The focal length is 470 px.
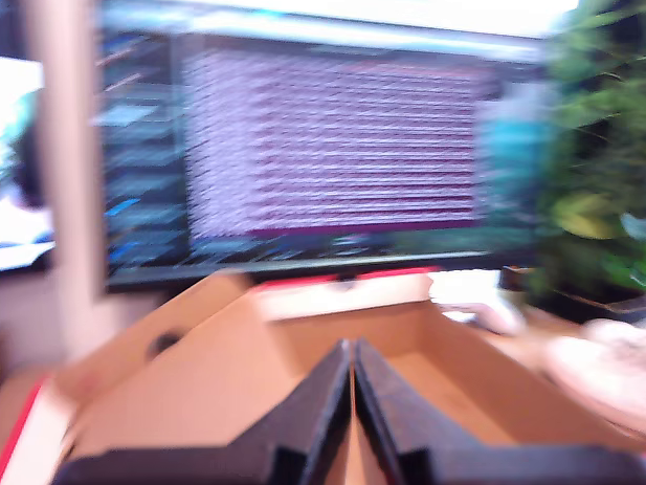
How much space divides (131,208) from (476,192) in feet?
1.352

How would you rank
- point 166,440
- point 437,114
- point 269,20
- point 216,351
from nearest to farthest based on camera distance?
point 166,440
point 216,351
point 269,20
point 437,114

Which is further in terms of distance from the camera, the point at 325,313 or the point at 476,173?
the point at 476,173

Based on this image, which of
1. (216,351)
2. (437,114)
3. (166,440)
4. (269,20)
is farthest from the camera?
(437,114)

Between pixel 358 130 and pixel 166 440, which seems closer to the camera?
pixel 166 440

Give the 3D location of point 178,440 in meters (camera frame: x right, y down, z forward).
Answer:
(-0.100, 0.138, 0.332)

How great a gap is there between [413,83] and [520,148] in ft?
0.579

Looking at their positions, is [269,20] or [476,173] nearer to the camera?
[269,20]

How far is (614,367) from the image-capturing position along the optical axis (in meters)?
0.575

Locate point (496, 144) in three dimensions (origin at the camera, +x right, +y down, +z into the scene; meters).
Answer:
(0.225, -0.128, 0.610)

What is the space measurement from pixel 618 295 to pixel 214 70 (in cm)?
68.2

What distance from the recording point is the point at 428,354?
55.9 cm

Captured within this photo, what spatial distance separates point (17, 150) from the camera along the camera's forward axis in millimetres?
486

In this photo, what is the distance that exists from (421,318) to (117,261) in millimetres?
347

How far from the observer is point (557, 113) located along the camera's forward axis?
0.652 metres

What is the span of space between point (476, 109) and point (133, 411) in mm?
507

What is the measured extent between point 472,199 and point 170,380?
0.418 meters

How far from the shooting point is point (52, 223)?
547 millimetres

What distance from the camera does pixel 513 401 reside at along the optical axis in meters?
0.430

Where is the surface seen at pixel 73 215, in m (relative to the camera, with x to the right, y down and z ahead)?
(-0.284, -0.031, 0.555)

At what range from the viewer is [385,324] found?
56.6 centimetres

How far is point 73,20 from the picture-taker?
489 mm

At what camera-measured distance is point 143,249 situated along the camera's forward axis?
1.626 ft
